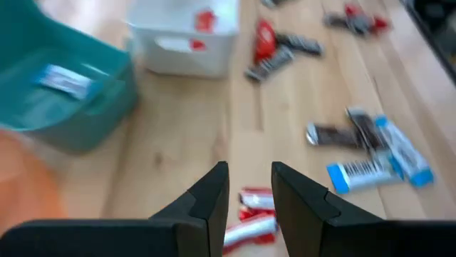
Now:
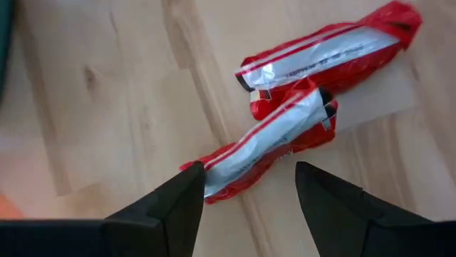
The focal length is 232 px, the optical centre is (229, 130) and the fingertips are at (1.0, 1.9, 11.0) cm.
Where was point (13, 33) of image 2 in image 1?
[122, 121]
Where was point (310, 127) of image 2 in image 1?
[267, 233]
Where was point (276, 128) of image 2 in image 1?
[252, 227]
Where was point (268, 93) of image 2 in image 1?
[251, 210]
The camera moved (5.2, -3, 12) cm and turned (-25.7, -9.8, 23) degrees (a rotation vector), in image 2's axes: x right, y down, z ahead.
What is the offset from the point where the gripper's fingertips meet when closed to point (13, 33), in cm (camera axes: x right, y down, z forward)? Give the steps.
Same point in image 1: (122, 121)
Lens distortion: small
With the camera's turn undone = (122, 121) rotated by (25.7, 9.8, -23) degrees = (144, 53)
Shift in x = 144 − 13 = 131 px
Pixels from centre = 144 − 229 = -85 px
Depth = (focal length × move right − pixels from centre × move ahead) / shift = (232 × 5.2 − (-85) × 12) / 131 = (1206.4 − (-1020)) / 131 = 2226.4 / 131 = 17.0 cm
Right of the camera ≈ -16.1 cm
Down from the camera ≈ -7.2 cm
From the fingertips = (right, down, depth) − fingertips = (-16.1, -7.2, 17.0) − (1.0, 1.9, 11.0) = (-17.1, -9.1, 6.0) cm
Is that point where the fingertips would close? no
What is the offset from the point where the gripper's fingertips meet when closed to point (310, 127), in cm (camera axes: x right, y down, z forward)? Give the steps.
Same point in image 1: (267, 233)
Lens distortion: small
With the camera's turn undone = (267, 233) rotated by (25.7, 9.8, -23) degrees = (321, 98)
Shift in y = 98 − 127 = -29 px
Pixels from centre = 98 − 130 = -32 px
Depth = (focal length × move down − pixels from centre × move ahead) / shift = (232 × (-3) − (-32) × 12) / (-29) = (-696 − (-384)) / (-29) = -312 / (-29) = 10.8 cm
Right of the camera = (x − centre x) × depth / focal length = (310 − 229) × 10.8 / 232 = 3.8 cm
Down from the camera = (y − centre y) × depth / focal length = (127 − 130) × 10.8 / 232 = -0.1 cm
From the fingertips = (right, down, depth) − fingertips = (3.8, -0.1, 10.8) − (1.0, 1.9, 11.0) = (2.8, -2.0, -0.2) cm
Is that point where the fingertips would close? no
